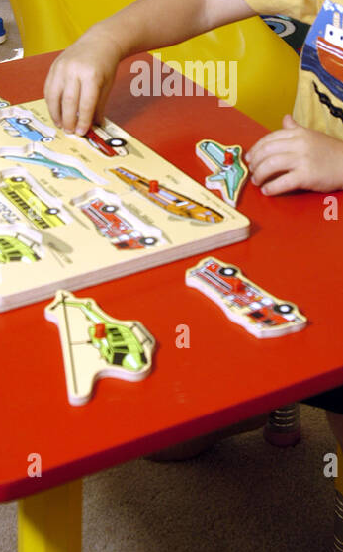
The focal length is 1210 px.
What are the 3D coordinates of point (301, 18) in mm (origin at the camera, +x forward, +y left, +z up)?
(1171, -129, 252)

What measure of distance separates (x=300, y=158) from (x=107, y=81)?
21cm

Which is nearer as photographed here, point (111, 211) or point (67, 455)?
point (67, 455)

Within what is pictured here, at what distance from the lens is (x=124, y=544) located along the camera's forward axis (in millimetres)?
1277

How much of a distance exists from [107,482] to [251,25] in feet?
2.01

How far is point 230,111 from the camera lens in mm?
1079

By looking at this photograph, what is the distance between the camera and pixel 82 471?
0.67 m

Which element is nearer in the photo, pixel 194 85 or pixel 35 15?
pixel 194 85

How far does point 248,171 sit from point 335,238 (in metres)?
0.12

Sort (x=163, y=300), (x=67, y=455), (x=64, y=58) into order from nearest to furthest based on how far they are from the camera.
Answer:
(x=67, y=455) < (x=163, y=300) < (x=64, y=58)

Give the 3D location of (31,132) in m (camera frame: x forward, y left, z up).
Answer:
(1.01, 0.12, 0.12)

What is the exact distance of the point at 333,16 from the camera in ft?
3.51

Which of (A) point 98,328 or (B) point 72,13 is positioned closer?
(A) point 98,328

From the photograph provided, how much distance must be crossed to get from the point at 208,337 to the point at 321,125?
42 cm

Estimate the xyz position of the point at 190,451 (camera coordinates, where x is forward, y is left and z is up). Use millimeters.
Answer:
(1378, -21, -193)

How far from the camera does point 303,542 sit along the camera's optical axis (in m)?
1.27

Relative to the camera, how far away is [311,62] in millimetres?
1110

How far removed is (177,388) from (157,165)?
29cm

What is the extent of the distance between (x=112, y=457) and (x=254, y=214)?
11.5 inches

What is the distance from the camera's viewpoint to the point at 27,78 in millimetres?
1139

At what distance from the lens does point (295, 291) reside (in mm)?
814

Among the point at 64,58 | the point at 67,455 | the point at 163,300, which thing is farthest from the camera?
the point at 64,58

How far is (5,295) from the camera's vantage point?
0.78 meters
